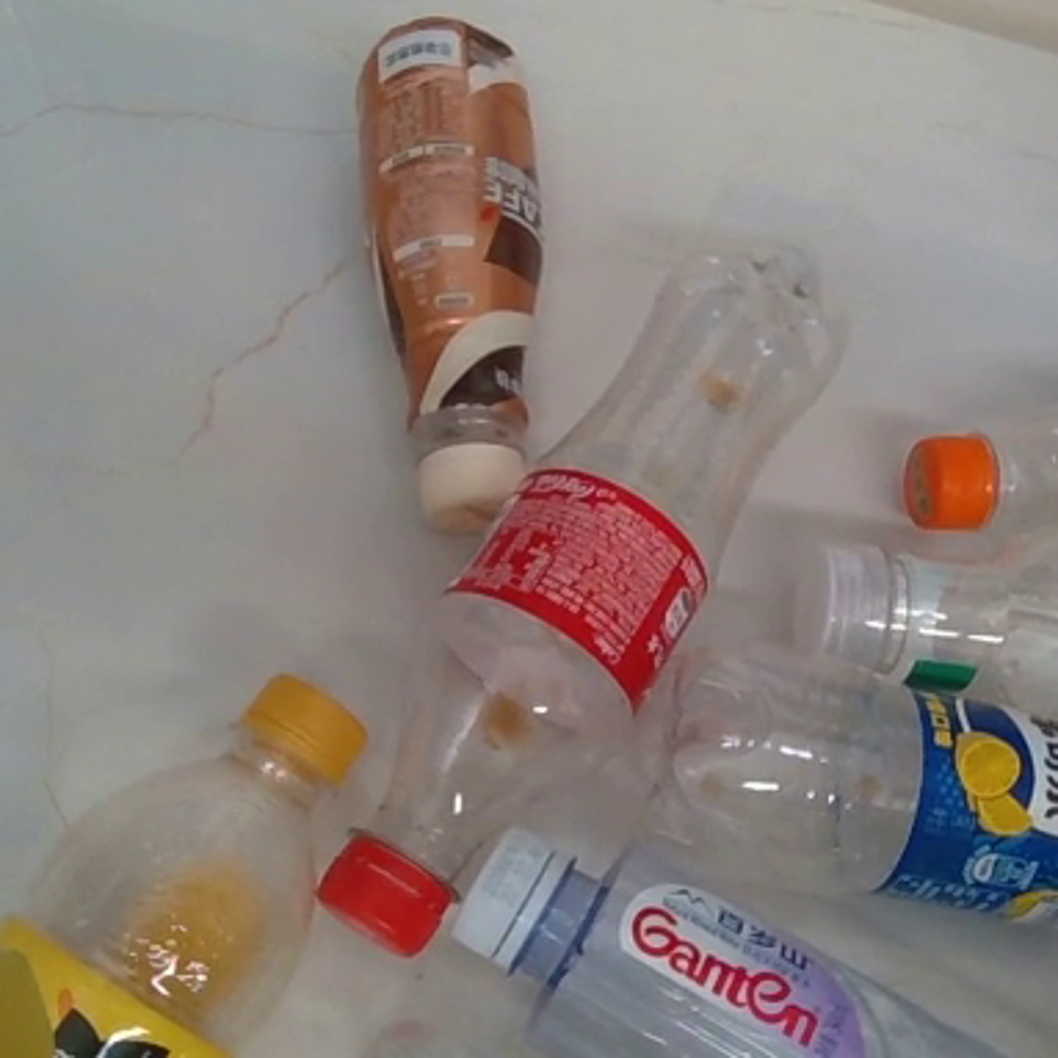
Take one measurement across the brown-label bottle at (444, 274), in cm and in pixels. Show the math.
True span ≈ 5.0 cm
Edge pixels: (380, 281), (539, 264)
Span in pixels = √((539 − 380)² + (281 − 264)²) = 160 px
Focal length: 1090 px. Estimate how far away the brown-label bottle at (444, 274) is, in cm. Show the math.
Depth = focal length × true span / span in pixels = 1090 × 5.0 / 160 = 34.1 cm
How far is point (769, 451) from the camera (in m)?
0.342
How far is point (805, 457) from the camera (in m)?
0.376
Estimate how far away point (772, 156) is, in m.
0.435
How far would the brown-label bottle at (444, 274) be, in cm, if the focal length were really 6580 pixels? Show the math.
Depth = focal length × true span / span in pixels = 6580 × 5.0 / 160 = 205.6 cm
